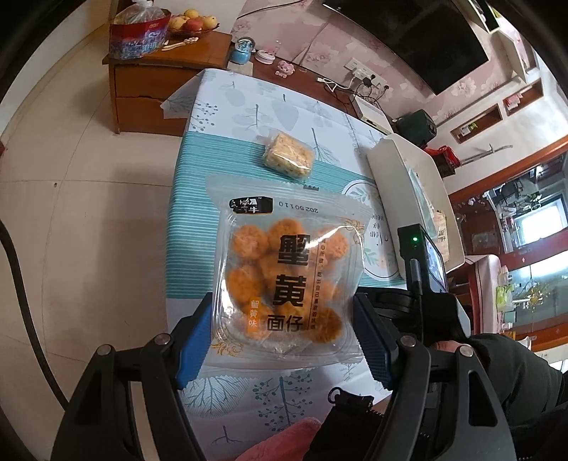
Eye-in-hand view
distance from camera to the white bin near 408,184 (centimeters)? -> 35 cm
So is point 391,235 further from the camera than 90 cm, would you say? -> no
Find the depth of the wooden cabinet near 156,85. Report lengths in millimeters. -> 594 mm
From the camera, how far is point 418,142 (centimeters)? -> 134 cm
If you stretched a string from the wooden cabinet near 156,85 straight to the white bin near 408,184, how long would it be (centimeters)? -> 93 cm
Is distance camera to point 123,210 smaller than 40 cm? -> no
